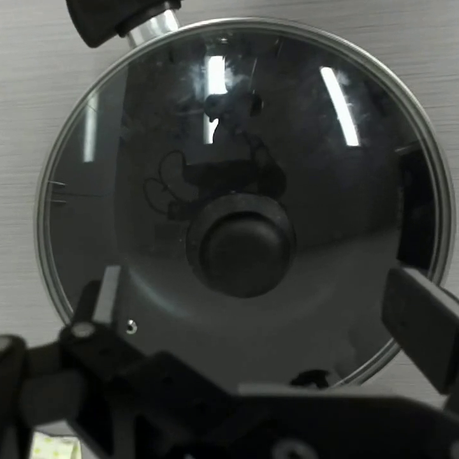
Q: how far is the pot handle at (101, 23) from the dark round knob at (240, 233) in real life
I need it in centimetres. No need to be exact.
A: 15
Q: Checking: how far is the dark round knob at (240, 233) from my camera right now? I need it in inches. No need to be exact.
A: 9
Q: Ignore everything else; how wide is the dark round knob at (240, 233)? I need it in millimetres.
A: 55
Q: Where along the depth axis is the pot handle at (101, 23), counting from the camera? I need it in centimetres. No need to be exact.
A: 27
